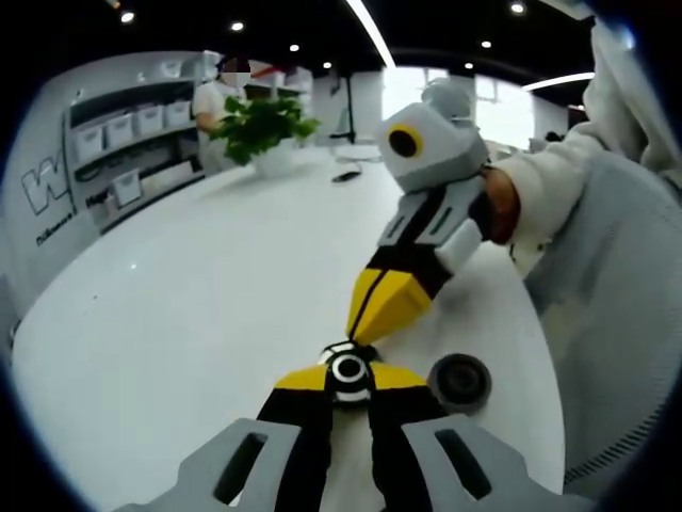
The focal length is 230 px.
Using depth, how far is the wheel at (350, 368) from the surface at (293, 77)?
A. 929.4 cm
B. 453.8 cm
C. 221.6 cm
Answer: B. 453.8 cm
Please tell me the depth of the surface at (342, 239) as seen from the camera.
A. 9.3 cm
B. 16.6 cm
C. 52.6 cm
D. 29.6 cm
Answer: D. 29.6 cm
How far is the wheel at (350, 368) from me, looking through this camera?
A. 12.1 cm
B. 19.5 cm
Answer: A. 12.1 cm
